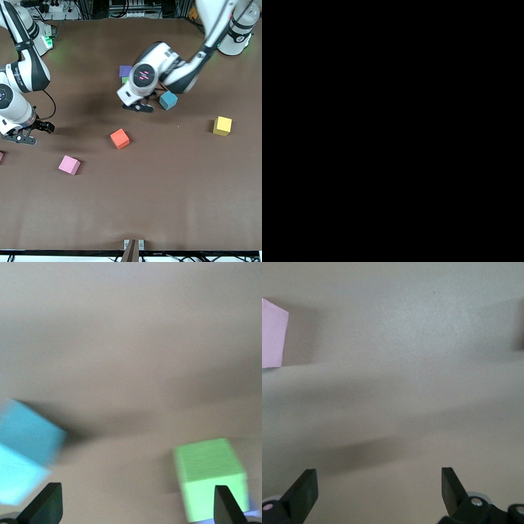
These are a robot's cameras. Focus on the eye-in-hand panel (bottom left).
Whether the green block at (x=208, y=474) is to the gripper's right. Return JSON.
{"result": true}
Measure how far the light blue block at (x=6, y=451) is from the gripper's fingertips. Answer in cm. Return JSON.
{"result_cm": 12.1}
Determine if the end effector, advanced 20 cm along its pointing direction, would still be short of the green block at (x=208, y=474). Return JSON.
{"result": false}
